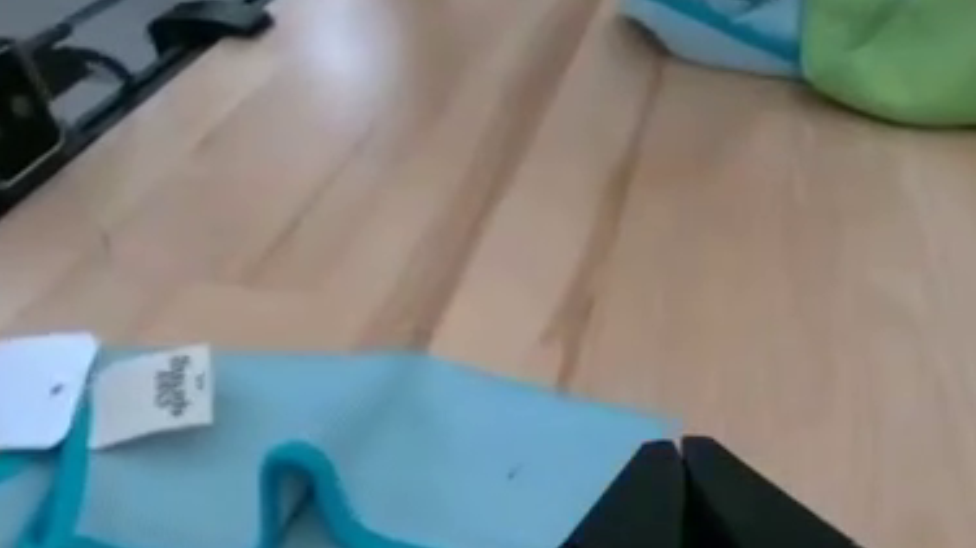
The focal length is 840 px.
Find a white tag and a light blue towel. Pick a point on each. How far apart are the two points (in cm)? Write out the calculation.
White tag: at (154, 388), depth ≈ 23.1 cm
Light blue towel: at (338, 520), depth ≈ 21.1 cm
Difference in the image plane ≈ 6.6 cm
Depth difference = 23.1 - 21.1 = 2.0 cm
Distance = √(difference in the image plane² + depth difference²) = √(6.6² + 2.0²) = 6.9 cm
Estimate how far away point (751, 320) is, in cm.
28.5
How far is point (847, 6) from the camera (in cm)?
41.2
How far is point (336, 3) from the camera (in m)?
0.474
